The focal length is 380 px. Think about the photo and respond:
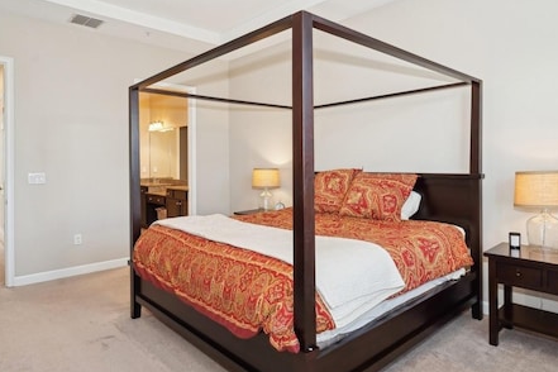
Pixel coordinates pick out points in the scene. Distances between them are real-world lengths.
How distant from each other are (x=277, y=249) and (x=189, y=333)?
0.88 metres

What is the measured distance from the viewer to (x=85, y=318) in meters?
3.10

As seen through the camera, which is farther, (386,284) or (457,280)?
(457,280)

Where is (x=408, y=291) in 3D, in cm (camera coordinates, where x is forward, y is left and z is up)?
(232, -77, -62)

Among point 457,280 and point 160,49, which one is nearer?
point 457,280

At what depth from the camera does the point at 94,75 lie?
4358mm

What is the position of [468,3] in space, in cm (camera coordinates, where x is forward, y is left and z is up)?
(318, -160, 155)

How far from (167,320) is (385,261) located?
1.55 meters

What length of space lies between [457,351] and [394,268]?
935 millimetres

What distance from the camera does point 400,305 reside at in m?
2.29

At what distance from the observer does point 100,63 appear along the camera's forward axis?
14.4ft

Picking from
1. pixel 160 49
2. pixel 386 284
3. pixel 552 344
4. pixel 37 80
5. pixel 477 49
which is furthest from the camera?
pixel 160 49

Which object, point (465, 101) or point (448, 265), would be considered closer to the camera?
point (448, 265)

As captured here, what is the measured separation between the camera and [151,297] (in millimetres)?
2944

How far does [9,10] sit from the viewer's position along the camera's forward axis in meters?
3.74

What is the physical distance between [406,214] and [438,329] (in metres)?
0.95

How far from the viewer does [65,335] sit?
2.79 m

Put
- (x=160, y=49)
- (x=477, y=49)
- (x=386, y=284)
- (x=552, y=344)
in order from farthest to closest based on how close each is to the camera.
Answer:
(x=160, y=49), (x=477, y=49), (x=552, y=344), (x=386, y=284)

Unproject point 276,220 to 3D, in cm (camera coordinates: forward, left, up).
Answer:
(329, 2, -29)

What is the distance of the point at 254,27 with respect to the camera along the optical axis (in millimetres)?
4547

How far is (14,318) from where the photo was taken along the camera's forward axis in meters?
3.10

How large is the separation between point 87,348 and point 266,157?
314 centimetres

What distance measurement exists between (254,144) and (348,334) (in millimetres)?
3664
